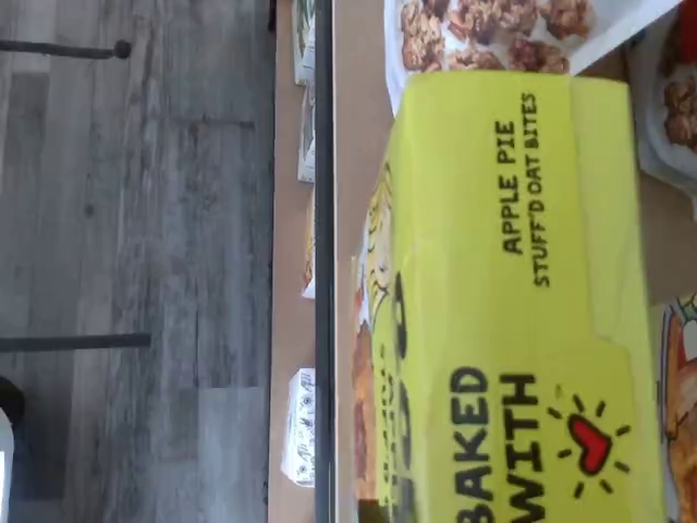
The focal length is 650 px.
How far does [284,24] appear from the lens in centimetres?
104.2

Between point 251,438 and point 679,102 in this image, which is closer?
point 679,102

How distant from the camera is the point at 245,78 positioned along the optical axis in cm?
109.7

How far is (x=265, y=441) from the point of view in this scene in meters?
0.961

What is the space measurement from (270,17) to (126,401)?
0.657 m

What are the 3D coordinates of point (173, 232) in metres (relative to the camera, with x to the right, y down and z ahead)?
(-0.283, -0.063, 1.012)

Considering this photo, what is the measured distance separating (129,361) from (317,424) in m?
0.713

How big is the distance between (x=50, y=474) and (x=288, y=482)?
32.5 centimetres

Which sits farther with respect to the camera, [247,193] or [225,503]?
[247,193]

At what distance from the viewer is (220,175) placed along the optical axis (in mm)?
1047

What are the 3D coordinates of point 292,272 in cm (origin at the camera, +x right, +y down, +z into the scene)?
(-9.6, -0.1, 95.5)

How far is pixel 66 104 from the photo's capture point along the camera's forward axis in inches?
40.69

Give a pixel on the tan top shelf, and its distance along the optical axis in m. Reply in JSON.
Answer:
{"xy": [345, 131], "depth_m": 0.300}

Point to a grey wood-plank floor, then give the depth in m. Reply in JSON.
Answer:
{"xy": [131, 218], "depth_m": 1.006}

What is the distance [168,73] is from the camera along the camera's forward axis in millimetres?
1075

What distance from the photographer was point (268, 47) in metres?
1.119

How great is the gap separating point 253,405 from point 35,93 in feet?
1.943

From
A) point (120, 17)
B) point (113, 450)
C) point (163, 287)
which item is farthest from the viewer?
point (120, 17)

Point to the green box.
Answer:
(512, 295)

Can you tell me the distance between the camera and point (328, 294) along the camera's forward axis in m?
0.300
